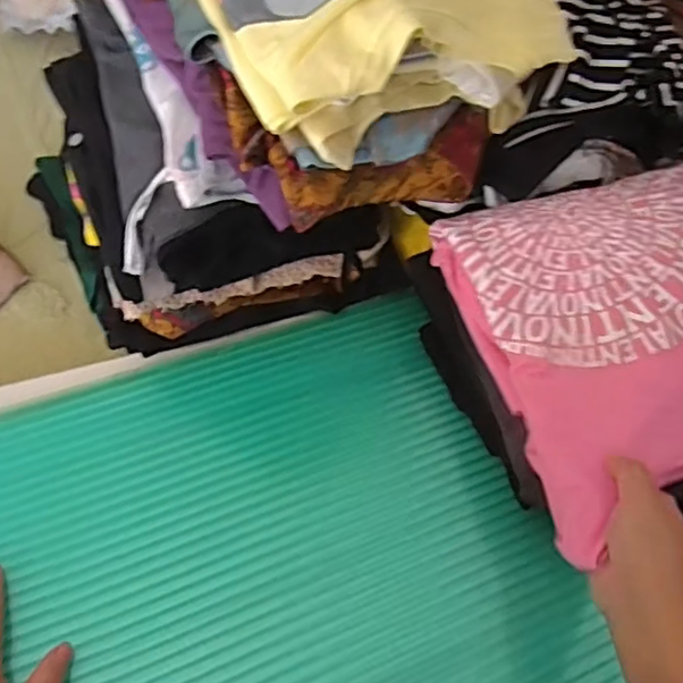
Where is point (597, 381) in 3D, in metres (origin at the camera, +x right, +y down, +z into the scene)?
(0.199, 0.030, 0.570)

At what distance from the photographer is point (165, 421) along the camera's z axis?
0.637m

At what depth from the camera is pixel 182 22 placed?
509mm

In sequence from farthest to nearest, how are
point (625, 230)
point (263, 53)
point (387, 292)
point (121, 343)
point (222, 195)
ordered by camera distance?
1. point (387, 292)
2. point (121, 343)
3. point (625, 230)
4. point (222, 195)
5. point (263, 53)

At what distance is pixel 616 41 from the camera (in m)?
0.585

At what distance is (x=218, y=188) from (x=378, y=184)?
13.5 centimetres

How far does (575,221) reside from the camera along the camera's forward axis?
60.6 centimetres

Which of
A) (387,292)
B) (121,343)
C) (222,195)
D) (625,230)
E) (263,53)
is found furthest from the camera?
(387,292)

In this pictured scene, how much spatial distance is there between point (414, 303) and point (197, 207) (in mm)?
256

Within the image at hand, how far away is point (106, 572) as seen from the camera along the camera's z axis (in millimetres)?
563

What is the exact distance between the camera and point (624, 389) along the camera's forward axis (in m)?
0.566

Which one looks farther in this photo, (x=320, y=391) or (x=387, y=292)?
(x=387, y=292)

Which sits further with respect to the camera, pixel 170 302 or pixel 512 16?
pixel 170 302

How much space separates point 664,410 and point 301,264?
33.1cm

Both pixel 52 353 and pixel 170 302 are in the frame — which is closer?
pixel 170 302

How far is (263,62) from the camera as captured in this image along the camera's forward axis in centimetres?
45.5

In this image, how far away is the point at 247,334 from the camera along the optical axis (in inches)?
27.43

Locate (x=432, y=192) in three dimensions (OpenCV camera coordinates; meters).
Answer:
(0.080, -0.132, 0.619)

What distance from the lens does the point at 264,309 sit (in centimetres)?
69.3

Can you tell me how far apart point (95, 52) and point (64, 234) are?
226 mm

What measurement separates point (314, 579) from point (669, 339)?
33.8 cm

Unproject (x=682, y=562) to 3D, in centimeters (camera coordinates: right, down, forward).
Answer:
(20.8, 13.4, 45.9)

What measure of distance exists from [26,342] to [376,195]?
0.399 meters
